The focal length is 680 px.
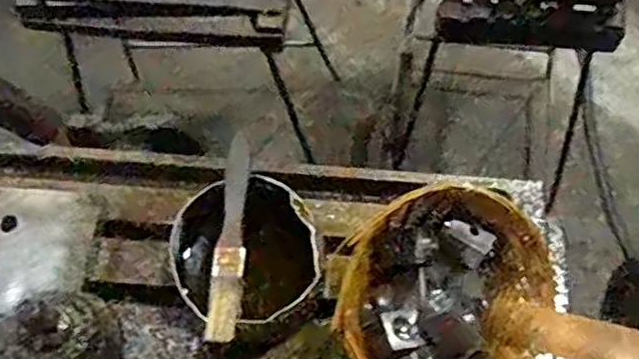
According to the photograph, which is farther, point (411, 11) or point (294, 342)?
point (411, 11)

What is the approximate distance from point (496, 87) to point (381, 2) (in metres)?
0.369

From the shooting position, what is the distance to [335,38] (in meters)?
1.681

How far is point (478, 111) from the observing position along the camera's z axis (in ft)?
5.172

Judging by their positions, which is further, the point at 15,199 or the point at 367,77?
the point at 367,77

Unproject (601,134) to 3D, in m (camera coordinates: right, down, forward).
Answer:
(0.675, -0.108, 1.598)

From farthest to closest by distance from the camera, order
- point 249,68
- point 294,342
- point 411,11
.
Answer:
point 249,68 > point 411,11 > point 294,342

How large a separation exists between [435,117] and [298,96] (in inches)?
12.72

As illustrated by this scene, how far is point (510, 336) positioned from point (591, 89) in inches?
52.28

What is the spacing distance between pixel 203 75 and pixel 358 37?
1.319ft

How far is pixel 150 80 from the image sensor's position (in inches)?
59.81

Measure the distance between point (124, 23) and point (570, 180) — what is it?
97.9 cm

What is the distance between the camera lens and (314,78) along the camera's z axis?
1.621 meters

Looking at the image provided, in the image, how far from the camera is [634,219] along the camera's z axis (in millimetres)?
1457

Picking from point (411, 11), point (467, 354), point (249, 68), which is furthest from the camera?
point (249, 68)

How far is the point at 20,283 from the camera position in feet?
1.616

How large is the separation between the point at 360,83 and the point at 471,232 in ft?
4.060

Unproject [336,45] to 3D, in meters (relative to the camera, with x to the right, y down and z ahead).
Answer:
(0.041, -0.331, 1.673)

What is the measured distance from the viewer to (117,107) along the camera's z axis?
60.07 inches

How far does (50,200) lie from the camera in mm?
533

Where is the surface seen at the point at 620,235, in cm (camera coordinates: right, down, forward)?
(65.7, 12.2, 145.8)

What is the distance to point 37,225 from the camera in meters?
0.523

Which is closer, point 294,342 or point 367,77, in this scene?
point 294,342
